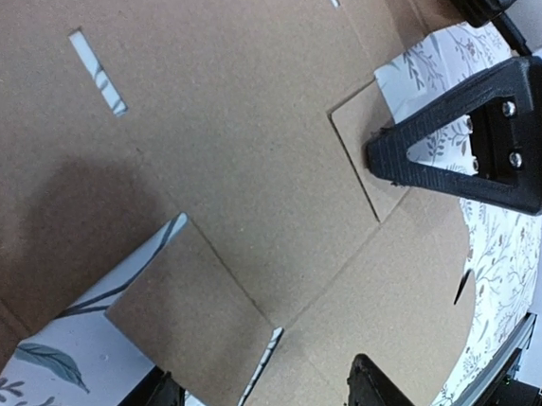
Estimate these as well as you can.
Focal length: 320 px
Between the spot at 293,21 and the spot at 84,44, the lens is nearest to the spot at 84,44.
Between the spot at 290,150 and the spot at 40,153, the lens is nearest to the spot at 40,153.
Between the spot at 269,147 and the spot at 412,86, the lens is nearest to the spot at 269,147.
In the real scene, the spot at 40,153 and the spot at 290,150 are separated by 84 mm, point to point.
